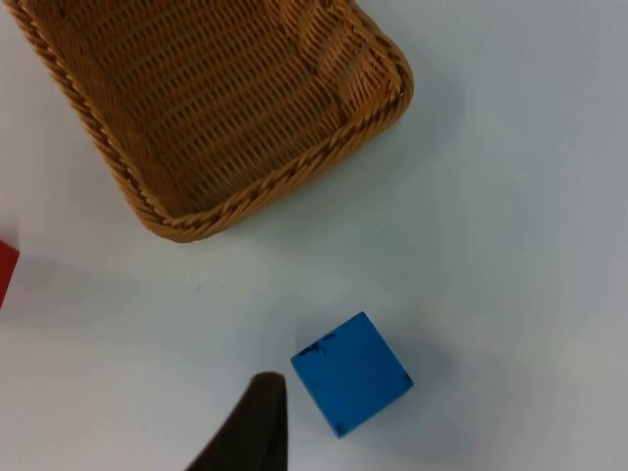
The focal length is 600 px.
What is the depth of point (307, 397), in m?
0.372
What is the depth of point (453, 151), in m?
0.423
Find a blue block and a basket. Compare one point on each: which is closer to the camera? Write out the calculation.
Blue block: at (349, 372), depth ≈ 32.6 cm
Basket: at (214, 105), depth ≈ 42.7 cm
Depths: 32.6 < 42.7
Answer: blue block
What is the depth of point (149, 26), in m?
0.449
